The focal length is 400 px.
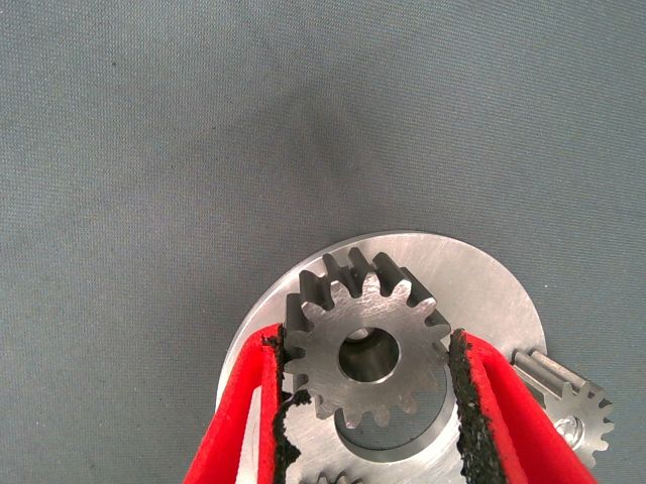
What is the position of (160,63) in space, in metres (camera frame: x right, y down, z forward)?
(-0.053, -0.058, 0.123)

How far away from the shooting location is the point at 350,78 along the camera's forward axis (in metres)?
0.14

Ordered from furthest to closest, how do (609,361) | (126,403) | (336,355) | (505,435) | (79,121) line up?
(609,361) → (126,403) → (79,121) → (336,355) → (505,435)

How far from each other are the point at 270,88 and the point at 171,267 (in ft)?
0.23

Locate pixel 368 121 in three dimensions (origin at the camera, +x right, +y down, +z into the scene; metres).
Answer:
(0.014, -0.045, 0.140)

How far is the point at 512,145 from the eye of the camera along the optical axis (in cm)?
15.3

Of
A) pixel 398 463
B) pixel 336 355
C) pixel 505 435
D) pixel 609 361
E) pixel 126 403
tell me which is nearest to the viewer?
pixel 505 435

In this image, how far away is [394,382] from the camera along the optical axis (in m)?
0.10

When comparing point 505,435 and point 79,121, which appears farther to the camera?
point 79,121

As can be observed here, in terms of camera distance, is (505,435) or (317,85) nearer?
(505,435)

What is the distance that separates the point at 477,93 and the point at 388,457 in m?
0.15

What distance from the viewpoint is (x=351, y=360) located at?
10.4cm

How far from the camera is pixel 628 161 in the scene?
0.17 meters

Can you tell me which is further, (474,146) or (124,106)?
(474,146)

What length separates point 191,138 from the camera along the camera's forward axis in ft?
0.42

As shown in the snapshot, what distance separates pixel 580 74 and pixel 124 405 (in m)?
0.21

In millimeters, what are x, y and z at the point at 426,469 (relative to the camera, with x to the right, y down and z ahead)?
(42, 95, 168)

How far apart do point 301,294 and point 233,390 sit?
0.03 meters

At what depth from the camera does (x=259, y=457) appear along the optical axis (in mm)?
66

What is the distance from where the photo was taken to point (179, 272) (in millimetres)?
137

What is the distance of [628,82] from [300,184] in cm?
14.1

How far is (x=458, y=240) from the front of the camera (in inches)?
5.84

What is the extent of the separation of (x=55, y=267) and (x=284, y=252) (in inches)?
2.97
